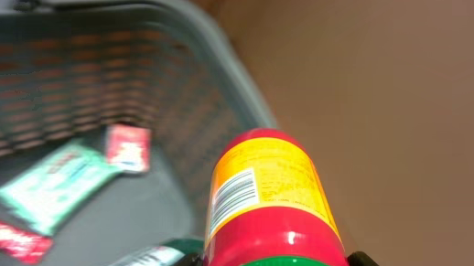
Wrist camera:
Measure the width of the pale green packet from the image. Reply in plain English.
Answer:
roughly 3.1 in
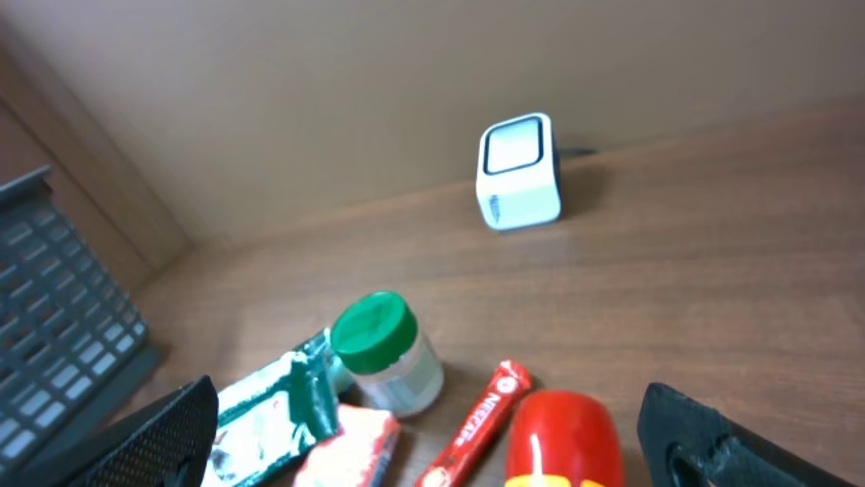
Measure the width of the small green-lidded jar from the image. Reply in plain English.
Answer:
roughly 2.4 in
